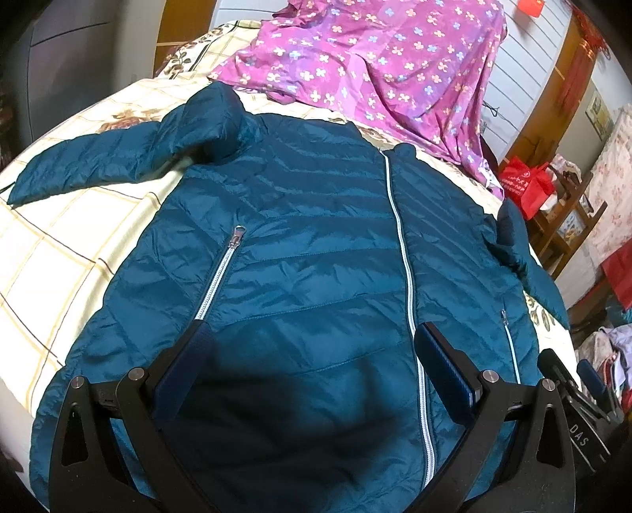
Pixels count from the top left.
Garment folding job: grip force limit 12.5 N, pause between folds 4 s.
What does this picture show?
It shows a blue padded jacket laid out flat on a cream patterned cover, with a flowery purple cloth behind it and black gripper jaws in front.

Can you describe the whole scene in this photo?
A dark blue quilted jacket with light-coloured zips is spread out on a cream patterned cover, with black gripper jaws in the foreground. Behind it lies a bright pinkish-purple cloth with a small flower print. In the background on the right are a red bag-like item, a wooden chair and some piled fabrics.

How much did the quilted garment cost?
The photo doesn't show its price, so I can't tell.

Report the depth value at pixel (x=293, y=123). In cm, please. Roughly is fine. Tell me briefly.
Roughly 41 cm from the viewpoint.

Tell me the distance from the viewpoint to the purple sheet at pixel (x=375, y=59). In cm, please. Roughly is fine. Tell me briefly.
Looks like 73 cm.

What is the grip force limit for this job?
12.5 N

